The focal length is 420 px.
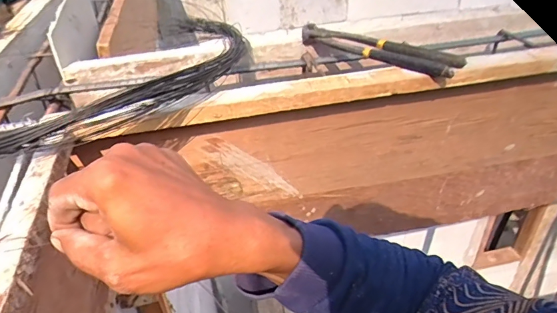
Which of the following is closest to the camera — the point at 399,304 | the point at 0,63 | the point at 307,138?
the point at 399,304

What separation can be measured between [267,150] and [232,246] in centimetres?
29.8

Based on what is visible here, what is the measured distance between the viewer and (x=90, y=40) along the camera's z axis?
2.072 feet

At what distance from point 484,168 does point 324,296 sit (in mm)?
459

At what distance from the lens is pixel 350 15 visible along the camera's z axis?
6.295 feet

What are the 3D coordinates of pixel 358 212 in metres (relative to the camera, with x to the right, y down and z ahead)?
(0.125, 0.086, 0.646)

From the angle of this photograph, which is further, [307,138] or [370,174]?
[370,174]

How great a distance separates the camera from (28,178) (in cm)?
37.2

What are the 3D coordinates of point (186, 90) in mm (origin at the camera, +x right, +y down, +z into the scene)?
(-95, -67, 426)

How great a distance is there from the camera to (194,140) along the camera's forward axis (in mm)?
508

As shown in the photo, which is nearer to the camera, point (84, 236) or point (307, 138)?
point (84, 236)

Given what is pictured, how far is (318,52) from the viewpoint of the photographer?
1.937ft

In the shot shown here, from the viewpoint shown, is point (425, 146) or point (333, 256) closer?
point (333, 256)

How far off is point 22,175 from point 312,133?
0.319 m

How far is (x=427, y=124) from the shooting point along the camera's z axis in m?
0.576

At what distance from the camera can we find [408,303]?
13.30 inches

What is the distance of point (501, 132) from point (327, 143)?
0.937ft

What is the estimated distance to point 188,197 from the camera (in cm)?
24.6

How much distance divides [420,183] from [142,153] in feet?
1.619

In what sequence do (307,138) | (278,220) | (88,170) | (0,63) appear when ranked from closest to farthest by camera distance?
(88,170)
(278,220)
(307,138)
(0,63)

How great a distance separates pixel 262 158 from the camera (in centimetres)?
54.4

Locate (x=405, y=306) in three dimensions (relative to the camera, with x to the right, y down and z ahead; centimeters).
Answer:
(10.3, 12.2, 33.9)

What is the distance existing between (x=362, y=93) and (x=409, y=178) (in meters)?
0.206
